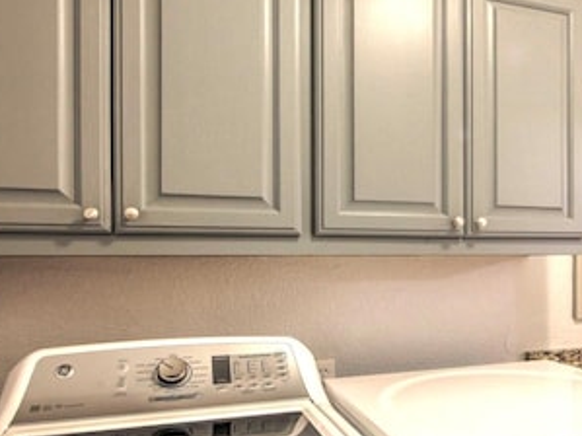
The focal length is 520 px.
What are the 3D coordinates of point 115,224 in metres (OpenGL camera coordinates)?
(-0.37, -0.02, -1.21)

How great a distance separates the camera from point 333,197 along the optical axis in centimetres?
130

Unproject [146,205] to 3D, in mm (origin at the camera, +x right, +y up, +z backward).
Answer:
(-303, 20, -1217)

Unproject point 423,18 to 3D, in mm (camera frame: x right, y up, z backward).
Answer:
(351, 511, -1375)

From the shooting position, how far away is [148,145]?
1.23 m

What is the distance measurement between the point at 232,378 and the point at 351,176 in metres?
0.57

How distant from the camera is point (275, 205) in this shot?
1.27m

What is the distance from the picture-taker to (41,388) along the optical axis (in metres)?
1.19

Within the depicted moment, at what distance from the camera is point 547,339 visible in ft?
5.88

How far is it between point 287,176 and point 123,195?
0.36 metres

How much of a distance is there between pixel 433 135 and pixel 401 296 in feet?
1.90

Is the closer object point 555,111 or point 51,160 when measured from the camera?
point 51,160

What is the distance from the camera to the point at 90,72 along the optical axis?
122 cm

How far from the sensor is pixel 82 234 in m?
1.20

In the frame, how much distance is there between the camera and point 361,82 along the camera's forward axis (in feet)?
4.36

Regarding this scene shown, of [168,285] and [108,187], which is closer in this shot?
[108,187]

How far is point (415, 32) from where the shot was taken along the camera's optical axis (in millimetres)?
1366

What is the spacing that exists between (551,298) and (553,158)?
651mm

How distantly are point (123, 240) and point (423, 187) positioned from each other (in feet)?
2.39

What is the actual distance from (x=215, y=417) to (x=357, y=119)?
779 millimetres
